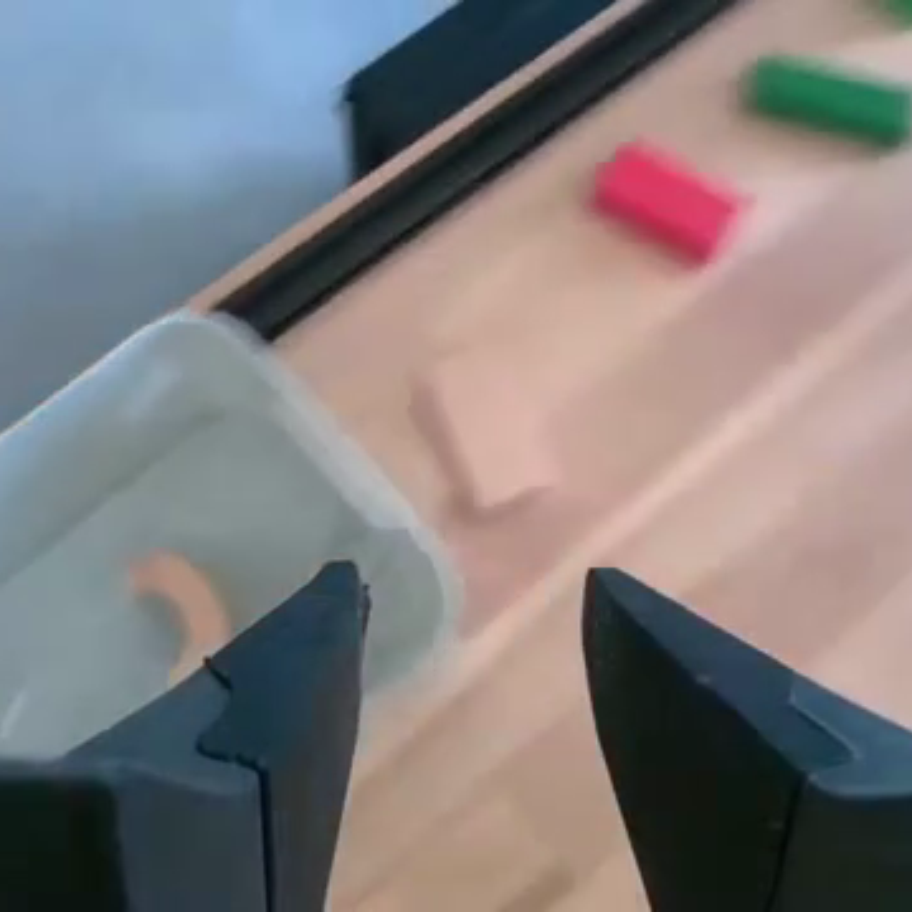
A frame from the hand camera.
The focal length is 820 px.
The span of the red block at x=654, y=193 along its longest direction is 2.4 in.
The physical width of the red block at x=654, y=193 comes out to 1.3 in.
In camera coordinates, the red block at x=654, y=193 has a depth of 14.1 in.
